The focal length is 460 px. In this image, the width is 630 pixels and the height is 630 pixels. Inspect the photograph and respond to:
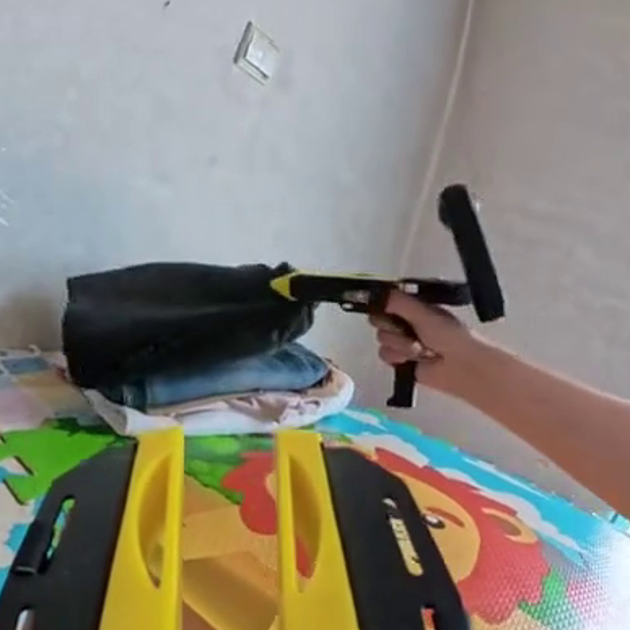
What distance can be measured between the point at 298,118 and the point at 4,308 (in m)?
0.93

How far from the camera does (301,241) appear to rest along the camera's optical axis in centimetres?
143.2

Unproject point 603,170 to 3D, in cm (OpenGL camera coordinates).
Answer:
(117.8, 63.7, -169.4)

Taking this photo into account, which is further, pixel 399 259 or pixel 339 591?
pixel 399 259

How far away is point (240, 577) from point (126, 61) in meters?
0.94

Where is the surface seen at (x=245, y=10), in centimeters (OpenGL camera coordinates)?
(-14.1, 76.1, -102.3)

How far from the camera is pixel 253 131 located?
3.778 feet

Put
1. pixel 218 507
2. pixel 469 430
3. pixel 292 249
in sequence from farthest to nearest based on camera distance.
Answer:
pixel 469 430, pixel 292 249, pixel 218 507

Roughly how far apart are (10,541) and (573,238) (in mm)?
2025

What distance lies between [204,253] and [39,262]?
42.1cm

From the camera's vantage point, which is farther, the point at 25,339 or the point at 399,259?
the point at 399,259

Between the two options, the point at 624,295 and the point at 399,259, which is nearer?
the point at 624,295

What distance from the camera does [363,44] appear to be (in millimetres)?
1440

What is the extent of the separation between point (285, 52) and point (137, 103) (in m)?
0.49

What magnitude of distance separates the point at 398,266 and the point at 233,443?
1.55 meters

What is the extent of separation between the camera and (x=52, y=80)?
713 mm

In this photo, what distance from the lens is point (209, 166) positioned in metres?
1.07

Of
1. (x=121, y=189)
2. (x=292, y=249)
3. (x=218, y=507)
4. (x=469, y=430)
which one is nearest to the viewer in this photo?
(x=218, y=507)

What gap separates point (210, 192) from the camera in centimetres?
109.3

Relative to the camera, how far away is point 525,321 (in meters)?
1.83

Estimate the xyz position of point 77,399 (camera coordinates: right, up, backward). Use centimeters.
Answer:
(-35.7, -11.7, -62.3)

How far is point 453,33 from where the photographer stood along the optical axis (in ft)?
6.39

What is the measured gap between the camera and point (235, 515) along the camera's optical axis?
420 mm
